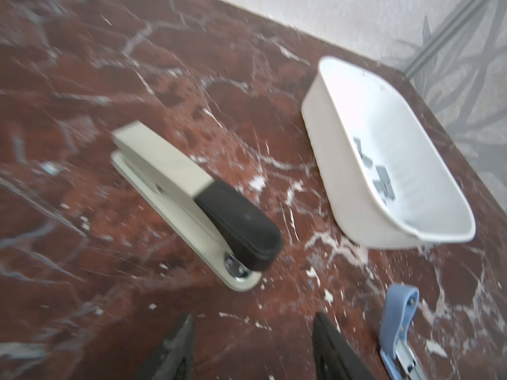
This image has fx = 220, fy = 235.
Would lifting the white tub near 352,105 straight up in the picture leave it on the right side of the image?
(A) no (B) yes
(B)

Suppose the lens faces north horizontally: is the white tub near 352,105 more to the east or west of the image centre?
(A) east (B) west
(A)

